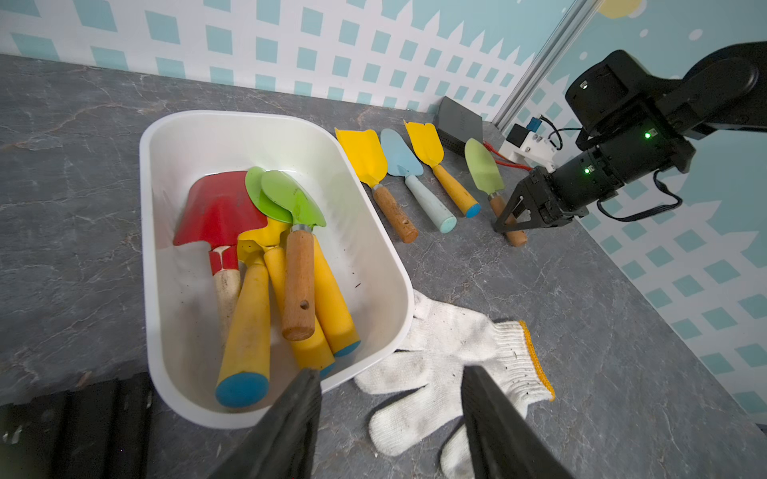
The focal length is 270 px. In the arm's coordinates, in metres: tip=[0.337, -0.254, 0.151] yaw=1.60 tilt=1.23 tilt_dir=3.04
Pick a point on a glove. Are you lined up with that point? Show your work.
Glove: at (457, 345)
Where the gripper would land, going straight down: (317, 437)
Offset right in the image ≈ 0.126 m
Offset up in the image ≈ 0.076 m
Image right, in the arm's axes = (cos(yaw), sin(yaw)) = (cos(1.60), sin(1.60)) = (-0.029, 1.000)
Image up, in the arm's axes = (-sin(yaw), cos(yaw)) = (-1.000, -0.029)
Move = offset right · image right + offset up · image up = 0.126 · (-0.029, 1.000) + 0.076 · (-1.000, -0.029) = (-0.080, 0.124) m
New position = tip + move = (0.337, -0.254) + (-0.080, 0.124) = (0.257, -0.130) m
Length of the move = √((-0.080)² + 0.124²) = 0.148 m
Lined up (within 0.02 m)? 0.148 ≥ 0.02, so no
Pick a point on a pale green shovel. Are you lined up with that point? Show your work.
Pale green shovel: at (483, 167)
Where the gripper would land, going straight down: (317, 437)
Offset right in the image ≈ 0.202 m
Offset up in the image ≈ 0.343 m
Image right, in the arm's axes = (cos(yaw), sin(yaw)) = (cos(1.60), sin(1.60)) = (-0.029, 1.000)
Image up, in the arm's axes = (-sin(yaw), cos(yaw)) = (-1.000, -0.029)
Move = offset right · image right + offset up · image up = 0.202 · (-0.029, 1.000) + 0.343 · (-1.000, -0.029) = (-0.349, 0.192) m
New position = tip + move = (0.337, -0.254) + (-0.349, 0.192) = (-0.012, -0.062) m
Length of the move = √((-0.349)² + 0.192²) = 0.398 m
Lined up (within 0.02 m)? 0.398 ≥ 0.02, so no
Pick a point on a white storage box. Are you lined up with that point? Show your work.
White storage box: at (266, 118)
Where the gripper would land, going straight down: (317, 437)
Offset right in the image ≈ -0.104 m
Offset up in the image ≈ 0.229 m
Image right, in the arm's axes = (cos(yaw), sin(yaw)) = (cos(1.60), sin(1.60)) = (-0.029, 1.000)
Image up, in the arm's axes = (-sin(yaw), cos(yaw)) = (-1.000, -0.029)
Move = offset right · image right + offset up · image up = -0.104 · (-0.029, 1.000) + 0.229 · (-1.000, -0.029) = (-0.226, -0.111) m
New position = tip + move = (0.337, -0.254) + (-0.226, -0.111) = (0.111, -0.365) m
Length of the move = √((-0.226)² + (-0.111)²) = 0.252 m
Lined up (within 0.02 m)? 0.252 ≥ 0.02, so no
